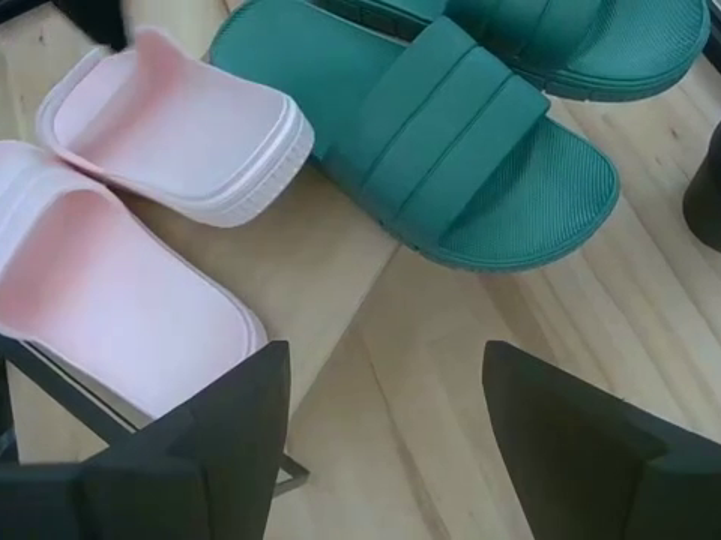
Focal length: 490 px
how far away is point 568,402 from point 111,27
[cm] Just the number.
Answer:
25.9
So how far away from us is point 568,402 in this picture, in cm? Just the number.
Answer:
7.5
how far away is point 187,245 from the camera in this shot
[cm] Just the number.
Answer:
30.8
